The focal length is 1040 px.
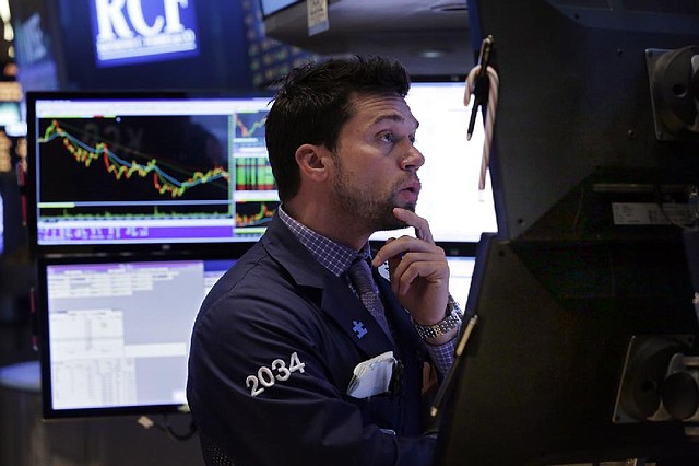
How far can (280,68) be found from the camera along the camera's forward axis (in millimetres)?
4148

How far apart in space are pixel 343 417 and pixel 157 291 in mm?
1229

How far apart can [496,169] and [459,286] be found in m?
1.50

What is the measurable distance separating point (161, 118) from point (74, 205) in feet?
1.00

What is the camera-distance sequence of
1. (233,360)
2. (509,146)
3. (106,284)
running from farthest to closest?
(106,284), (233,360), (509,146)

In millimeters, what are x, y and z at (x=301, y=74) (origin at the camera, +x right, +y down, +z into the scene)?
(-83, -277, 1822)

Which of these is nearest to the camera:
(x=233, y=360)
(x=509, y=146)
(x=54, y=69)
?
(x=509, y=146)

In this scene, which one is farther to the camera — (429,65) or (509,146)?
(429,65)

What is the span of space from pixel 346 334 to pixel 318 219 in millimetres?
245

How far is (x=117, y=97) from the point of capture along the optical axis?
2.60 m

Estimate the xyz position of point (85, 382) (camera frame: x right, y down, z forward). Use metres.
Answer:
(-0.66, 0.37, 2.59)

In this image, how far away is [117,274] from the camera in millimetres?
2594

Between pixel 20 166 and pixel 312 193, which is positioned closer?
pixel 312 193

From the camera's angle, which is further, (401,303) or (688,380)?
(401,303)

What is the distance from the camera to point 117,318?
8.54ft

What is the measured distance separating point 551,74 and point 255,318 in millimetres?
670

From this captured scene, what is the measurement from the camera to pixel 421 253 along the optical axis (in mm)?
1725

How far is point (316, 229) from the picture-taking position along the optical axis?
1.81 meters

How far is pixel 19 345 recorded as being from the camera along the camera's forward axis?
538 cm

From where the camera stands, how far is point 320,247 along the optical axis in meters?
1.79

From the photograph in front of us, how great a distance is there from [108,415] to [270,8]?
3.69 ft

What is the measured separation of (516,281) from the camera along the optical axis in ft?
3.56

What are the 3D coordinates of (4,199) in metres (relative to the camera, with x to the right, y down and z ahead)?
(-1.53, -0.15, 4.61)
